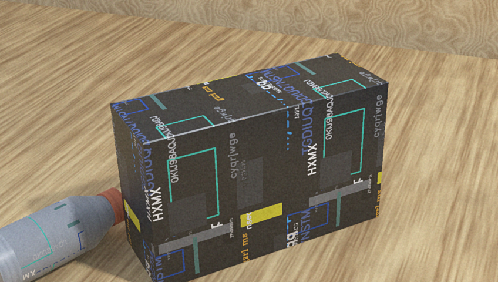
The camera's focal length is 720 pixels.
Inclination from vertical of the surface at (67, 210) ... 72 degrees
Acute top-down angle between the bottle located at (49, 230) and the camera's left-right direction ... 45 degrees
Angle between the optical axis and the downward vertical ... 62 degrees
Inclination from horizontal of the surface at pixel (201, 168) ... 90 degrees
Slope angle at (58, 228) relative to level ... 45 degrees
